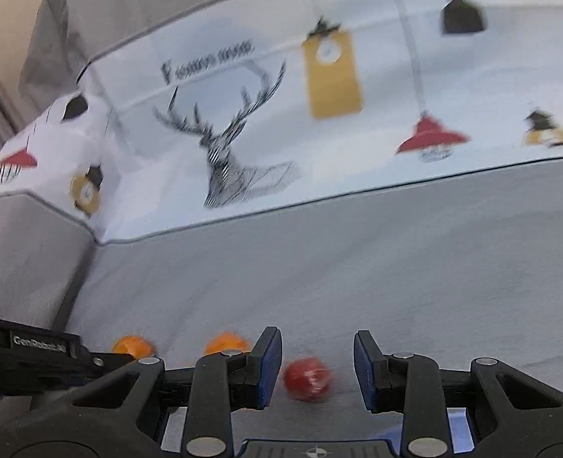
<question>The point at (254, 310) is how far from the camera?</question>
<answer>Around 30.4 cm</answer>
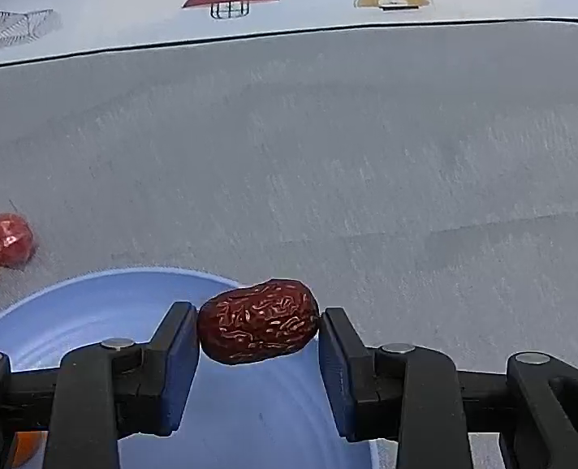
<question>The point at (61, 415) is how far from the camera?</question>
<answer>Around 7.6 cm</answer>
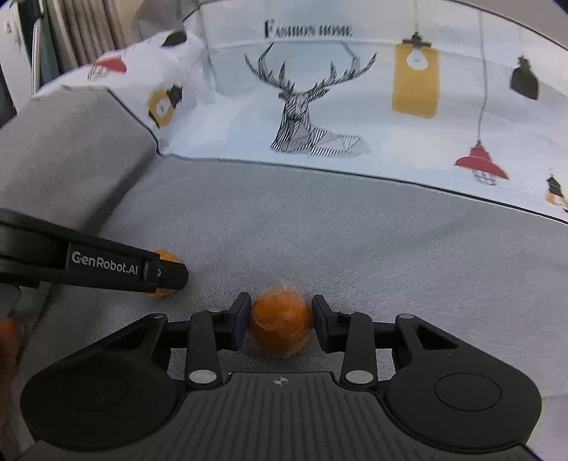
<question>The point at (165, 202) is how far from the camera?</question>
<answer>Around 27.4 cm</answer>
